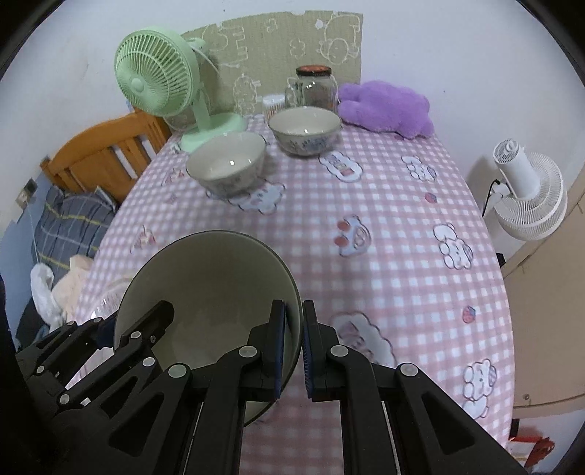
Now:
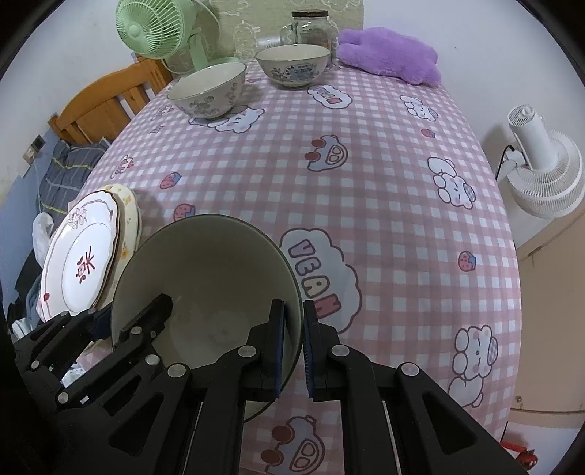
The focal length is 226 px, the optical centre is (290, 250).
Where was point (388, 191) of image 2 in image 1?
[407, 268]
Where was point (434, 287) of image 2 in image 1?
[446, 340]
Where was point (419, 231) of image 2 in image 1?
[432, 299]
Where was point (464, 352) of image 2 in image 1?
[471, 381]
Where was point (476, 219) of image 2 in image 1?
[474, 275]
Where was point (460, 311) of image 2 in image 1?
[465, 354]
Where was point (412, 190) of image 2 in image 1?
[424, 263]
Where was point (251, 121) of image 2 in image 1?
[274, 200]
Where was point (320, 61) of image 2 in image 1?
[333, 132]
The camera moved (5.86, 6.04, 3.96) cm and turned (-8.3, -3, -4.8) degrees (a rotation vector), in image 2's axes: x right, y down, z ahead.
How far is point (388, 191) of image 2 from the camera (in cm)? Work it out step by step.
Match in image 1: (407, 268)
Lens distortion: too large to triangulate
Depth ≈ 21.4 cm
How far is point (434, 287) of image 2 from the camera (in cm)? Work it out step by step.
Match in image 1: (446, 340)
Lens distortion: too large to triangulate
Depth ≈ 17.0 cm
